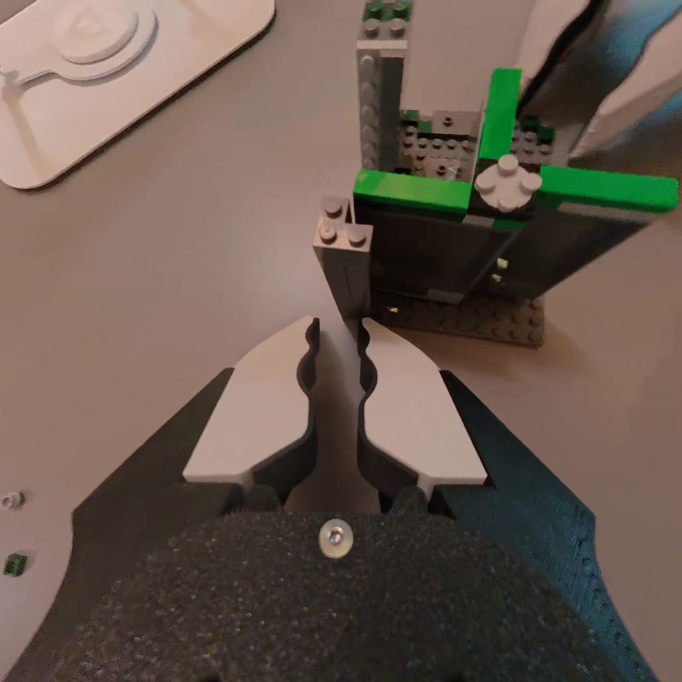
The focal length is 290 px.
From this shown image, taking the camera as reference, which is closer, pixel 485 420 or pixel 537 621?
pixel 537 621

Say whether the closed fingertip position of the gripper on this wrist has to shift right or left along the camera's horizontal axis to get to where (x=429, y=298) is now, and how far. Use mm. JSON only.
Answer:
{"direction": "right", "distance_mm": 45}

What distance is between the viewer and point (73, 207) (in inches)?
7.37

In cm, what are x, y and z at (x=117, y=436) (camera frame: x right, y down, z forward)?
(-11.8, 5.0, 15.1)

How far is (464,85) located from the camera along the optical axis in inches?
6.90

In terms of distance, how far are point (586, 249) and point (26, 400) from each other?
27.2 cm

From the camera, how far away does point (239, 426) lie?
7.3cm

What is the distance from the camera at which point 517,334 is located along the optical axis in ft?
0.445

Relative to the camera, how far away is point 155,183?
18.5 centimetres

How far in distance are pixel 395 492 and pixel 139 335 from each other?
0.163 meters

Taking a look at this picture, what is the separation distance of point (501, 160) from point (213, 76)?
226mm

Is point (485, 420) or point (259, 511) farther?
point (485, 420)

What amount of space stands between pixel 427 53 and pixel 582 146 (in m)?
0.115

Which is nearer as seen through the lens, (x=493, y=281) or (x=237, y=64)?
(x=493, y=281)

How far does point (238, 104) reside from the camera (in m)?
0.191

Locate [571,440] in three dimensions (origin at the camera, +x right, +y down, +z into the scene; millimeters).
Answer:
(103, 44, 128)

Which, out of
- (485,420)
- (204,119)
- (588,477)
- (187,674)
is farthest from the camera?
(204,119)

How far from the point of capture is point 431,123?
120 mm

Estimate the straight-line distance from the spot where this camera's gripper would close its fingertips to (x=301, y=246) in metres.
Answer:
0.054

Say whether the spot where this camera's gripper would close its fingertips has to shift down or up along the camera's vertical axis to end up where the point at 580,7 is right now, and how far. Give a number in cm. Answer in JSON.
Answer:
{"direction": "up", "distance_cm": 13.6}

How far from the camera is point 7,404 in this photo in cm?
16.2

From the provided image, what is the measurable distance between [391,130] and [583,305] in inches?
4.79

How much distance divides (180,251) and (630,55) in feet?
0.944

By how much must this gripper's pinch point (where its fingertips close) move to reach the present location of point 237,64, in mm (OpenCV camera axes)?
(-71, -183, 55)

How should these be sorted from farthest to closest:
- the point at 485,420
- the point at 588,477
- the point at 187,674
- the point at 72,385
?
1. the point at 72,385
2. the point at 588,477
3. the point at 485,420
4. the point at 187,674

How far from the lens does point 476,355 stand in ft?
0.462

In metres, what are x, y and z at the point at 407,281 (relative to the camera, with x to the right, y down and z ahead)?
(0.030, -0.027, 0.130)
